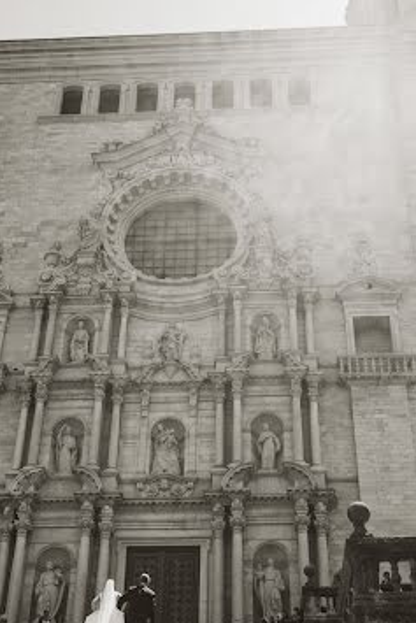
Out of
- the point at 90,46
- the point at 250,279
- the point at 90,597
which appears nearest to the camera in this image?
the point at 90,597

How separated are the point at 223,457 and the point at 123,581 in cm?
317

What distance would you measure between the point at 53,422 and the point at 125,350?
7.53 feet

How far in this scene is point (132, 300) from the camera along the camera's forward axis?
73.3 feet

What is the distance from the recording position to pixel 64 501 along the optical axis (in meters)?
19.5

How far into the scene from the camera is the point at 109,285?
73.2ft

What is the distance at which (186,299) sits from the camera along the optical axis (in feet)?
73.5

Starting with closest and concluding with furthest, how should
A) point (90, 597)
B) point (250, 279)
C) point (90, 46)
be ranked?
point (90, 597) → point (250, 279) → point (90, 46)

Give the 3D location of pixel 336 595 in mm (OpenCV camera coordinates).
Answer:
(2088, 4635, 15792)

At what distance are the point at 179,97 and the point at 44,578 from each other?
45.9 feet

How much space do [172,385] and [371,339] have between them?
4.67 metres

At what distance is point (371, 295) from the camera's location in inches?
864

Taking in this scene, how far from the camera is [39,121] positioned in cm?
2644

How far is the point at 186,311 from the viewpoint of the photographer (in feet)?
73.3

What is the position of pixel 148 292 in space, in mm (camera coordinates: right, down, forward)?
(-1386, -447, 22602)

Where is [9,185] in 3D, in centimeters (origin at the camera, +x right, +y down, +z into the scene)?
(-507, -323, 2491)

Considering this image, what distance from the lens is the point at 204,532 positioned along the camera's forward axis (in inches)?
755

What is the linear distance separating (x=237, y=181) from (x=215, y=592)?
1051cm

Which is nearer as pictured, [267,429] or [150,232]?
[267,429]

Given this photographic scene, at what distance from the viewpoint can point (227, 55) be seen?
2747 centimetres

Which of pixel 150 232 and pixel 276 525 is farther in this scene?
pixel 150 232

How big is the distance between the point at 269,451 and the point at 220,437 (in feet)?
3.46

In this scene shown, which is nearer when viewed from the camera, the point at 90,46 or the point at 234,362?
the point at 234,362
